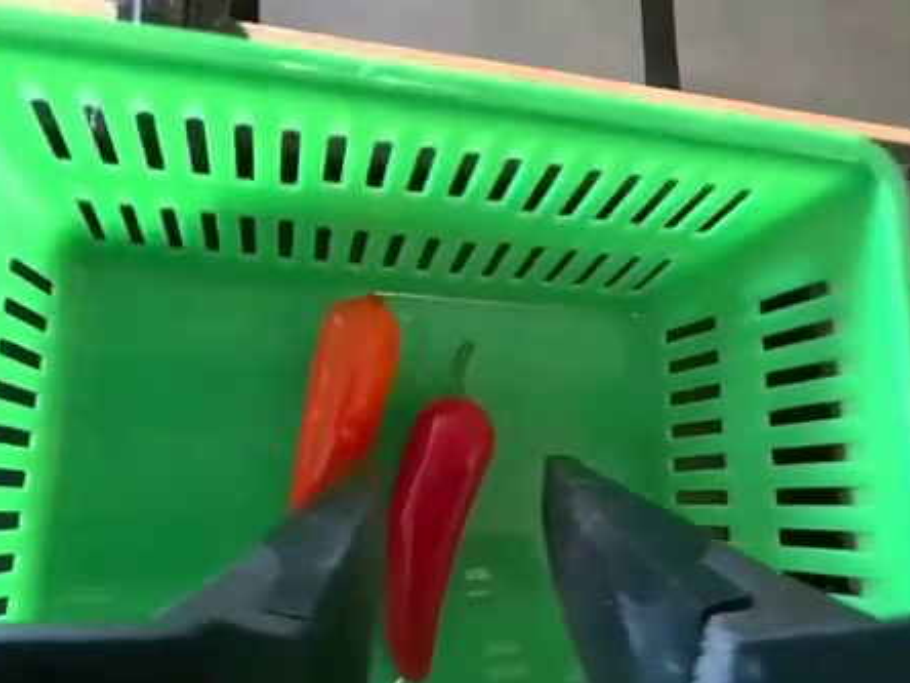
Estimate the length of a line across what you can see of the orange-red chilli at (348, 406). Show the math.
Actual size ≈ 1.5 cm
Edges: (306, 396), (382, 415)
Apparent size = √((382 - 306)² + (415 - 396)²) = 78 px
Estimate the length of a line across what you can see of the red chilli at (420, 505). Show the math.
Actual size ≈ 1.4 cm
Edges: (394, 498), (463, 518)
Apparent size = √((463 - 394)² + (518 - 498)²) = 72 px
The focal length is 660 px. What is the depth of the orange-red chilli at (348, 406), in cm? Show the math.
Depth = focal length · actual size / apparent size = 660 · 1.5 / 78 = 12.7 cm
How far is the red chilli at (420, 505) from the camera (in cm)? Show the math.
Depth = focal length · actual size / apparent size = 660 · 1.4 / 72 = 12.8 cm
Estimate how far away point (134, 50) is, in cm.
8.9
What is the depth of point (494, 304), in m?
0.154
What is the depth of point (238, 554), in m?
0.132
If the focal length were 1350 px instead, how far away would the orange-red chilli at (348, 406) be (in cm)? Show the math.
Depth = focal length · actual size / apparent size = 1350 · 1.5 / 78 = 26.0 cm
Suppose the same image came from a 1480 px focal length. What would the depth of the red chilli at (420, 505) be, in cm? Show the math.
Depth = focal length · actual size / apparent size = 1480 · 1.4 / 72 = 28.8 cm
